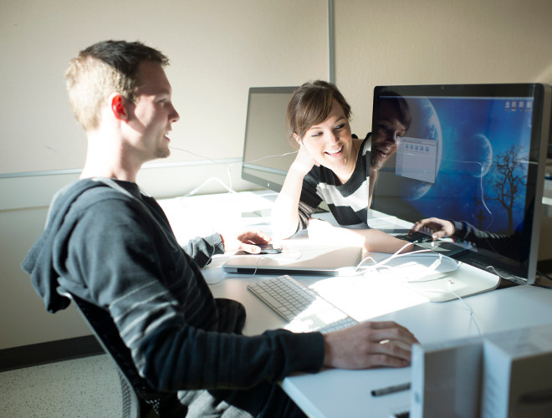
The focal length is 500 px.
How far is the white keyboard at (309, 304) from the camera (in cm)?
113.3
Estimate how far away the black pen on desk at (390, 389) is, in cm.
81.5
